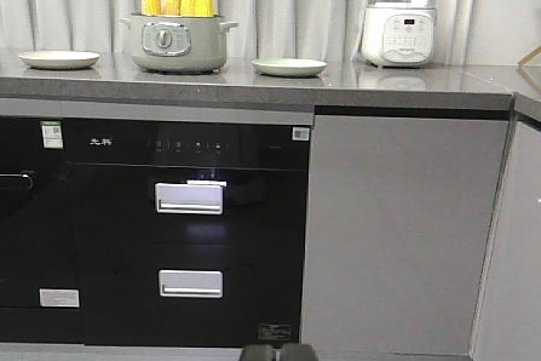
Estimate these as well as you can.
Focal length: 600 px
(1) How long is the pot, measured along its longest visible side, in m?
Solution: 0.24
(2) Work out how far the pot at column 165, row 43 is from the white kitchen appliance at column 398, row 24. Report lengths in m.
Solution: 0.69
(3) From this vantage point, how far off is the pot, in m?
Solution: 1.44
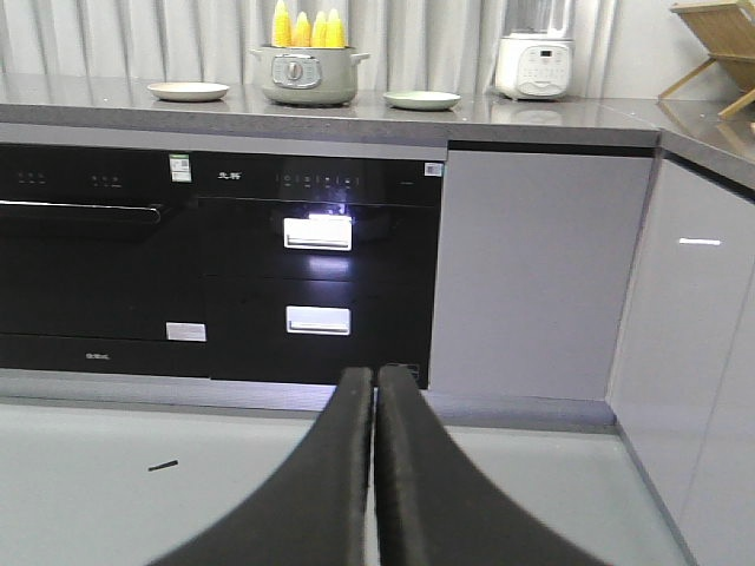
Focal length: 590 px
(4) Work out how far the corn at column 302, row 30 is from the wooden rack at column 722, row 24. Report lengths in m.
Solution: 1.06
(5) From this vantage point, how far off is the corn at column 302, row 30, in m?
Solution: 1.51
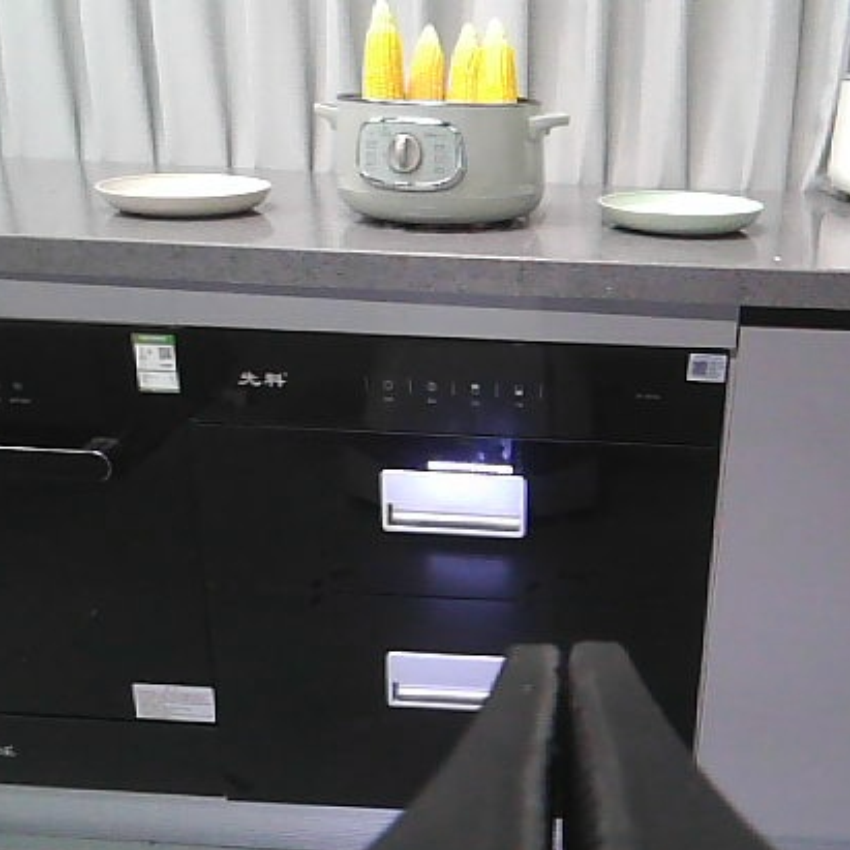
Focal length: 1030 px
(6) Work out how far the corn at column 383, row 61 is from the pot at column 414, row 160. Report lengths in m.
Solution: 0.18
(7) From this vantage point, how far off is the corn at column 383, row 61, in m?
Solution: 1.21
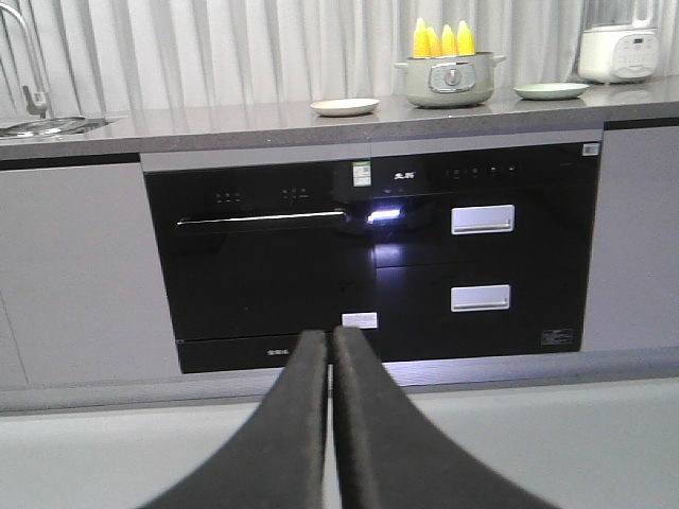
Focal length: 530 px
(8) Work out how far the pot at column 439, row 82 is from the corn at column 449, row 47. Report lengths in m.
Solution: 0.21
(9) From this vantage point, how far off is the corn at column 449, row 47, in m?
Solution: 1.53
